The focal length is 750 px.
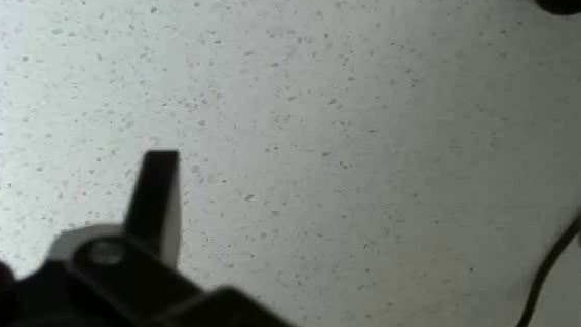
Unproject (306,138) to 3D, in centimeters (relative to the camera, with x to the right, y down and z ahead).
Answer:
(1.0, -1.6, 48.3)

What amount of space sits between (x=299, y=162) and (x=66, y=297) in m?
0.382

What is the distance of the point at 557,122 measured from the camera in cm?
53.5

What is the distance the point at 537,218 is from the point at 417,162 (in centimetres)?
12.0

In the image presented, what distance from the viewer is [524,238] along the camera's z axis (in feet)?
1.918

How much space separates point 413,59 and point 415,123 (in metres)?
0.047

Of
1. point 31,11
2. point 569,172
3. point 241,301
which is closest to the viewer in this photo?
point 241,301

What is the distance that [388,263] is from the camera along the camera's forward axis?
1.834ft

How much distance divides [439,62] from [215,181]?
16.2cm

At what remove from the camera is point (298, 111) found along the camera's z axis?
0.471 meters

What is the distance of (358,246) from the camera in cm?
54.3

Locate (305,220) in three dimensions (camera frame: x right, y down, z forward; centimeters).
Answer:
(0.9, 3.8, 51.7)

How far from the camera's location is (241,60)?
44.2 centimetres

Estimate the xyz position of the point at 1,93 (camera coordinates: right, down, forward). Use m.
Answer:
(-0.162, -0.039, 0.410)

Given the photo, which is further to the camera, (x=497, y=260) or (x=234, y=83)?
(x=497, y=260)

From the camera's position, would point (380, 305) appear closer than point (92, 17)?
No

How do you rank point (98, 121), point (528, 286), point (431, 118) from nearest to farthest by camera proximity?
point (98, 121)
point (431, 118)
point (528, 286)

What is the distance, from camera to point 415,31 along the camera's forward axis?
46.5cm

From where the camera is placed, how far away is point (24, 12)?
1.281ft

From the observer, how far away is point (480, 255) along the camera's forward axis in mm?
581

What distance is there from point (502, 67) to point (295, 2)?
0.500 ft

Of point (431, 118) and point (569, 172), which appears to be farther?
point (569, 172)

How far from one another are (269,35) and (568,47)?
205mm
